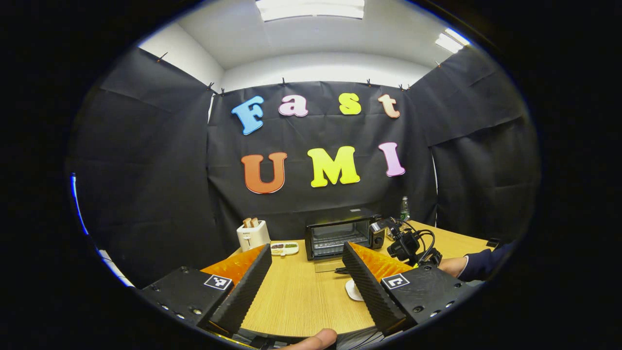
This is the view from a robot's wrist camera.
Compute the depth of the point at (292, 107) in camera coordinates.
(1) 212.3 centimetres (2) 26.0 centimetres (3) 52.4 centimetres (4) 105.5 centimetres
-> (4) 105.5 centimetres
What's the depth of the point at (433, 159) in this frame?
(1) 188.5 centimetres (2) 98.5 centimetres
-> (2) 98.5 centimetres
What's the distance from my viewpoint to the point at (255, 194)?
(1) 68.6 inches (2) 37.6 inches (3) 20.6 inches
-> (2) 37.6 inches
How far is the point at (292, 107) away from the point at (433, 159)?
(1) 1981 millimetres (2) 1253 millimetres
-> (2) 1253 millimetres
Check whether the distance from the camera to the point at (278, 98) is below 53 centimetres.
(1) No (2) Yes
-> (1) No
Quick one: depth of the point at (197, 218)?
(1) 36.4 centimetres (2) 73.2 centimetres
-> (2) 73.2 centimetres
